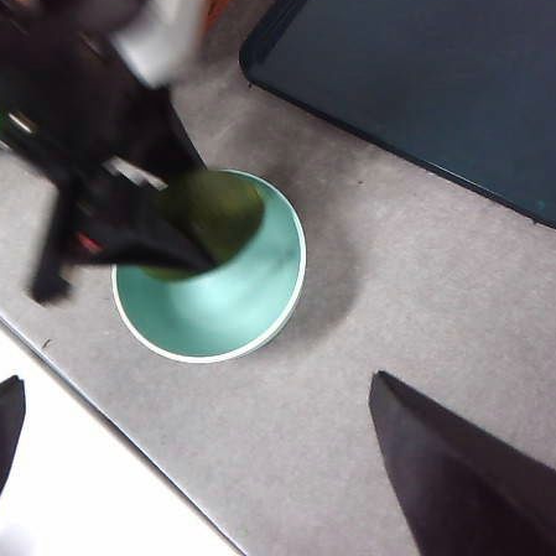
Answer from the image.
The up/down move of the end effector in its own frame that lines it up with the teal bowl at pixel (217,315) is 3.9 in down.
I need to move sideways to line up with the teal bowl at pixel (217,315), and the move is 0.5 in right.
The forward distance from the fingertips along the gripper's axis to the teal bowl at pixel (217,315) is 9.0 in.
